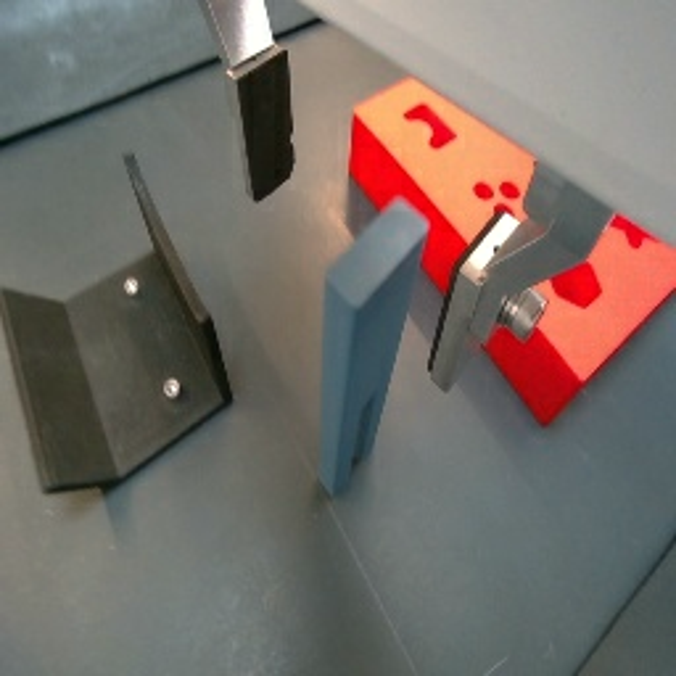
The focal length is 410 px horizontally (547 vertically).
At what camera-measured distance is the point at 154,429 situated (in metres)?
0.261

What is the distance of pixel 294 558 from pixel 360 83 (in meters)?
0.363

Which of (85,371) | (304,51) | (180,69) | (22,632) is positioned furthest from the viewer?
(304,51)

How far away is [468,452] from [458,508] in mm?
30

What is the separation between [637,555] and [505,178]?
206 mm

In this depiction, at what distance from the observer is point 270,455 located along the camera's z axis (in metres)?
0.265

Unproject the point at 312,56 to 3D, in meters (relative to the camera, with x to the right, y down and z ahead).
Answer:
(-0.019, -0.234, 0.455)

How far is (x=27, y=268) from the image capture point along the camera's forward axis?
319mm

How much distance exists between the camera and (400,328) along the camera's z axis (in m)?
0.183

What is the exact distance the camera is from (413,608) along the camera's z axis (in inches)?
9.08

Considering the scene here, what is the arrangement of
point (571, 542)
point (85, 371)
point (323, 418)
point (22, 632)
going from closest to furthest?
point (323, 418), point (22, 632), point (571, 542), point (85, 371)

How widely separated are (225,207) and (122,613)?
23.9 cm

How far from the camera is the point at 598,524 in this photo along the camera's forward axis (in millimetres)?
254

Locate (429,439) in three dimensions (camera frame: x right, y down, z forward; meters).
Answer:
(0.065, 0.051, 0.273)

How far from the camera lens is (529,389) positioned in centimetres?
27.7

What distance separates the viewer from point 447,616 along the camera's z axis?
9.04 inches

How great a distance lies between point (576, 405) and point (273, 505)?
21.5 centimetres

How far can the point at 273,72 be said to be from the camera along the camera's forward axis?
0.498 feet

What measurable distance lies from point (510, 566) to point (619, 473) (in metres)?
0.093

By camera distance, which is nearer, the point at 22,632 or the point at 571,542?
the point at 22,632

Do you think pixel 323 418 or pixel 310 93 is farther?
pixel 310 93

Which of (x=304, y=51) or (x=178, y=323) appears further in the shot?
(x=304, y=51)

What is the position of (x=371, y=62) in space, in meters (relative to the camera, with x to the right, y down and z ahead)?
(0.045, -0.229, 0.453)
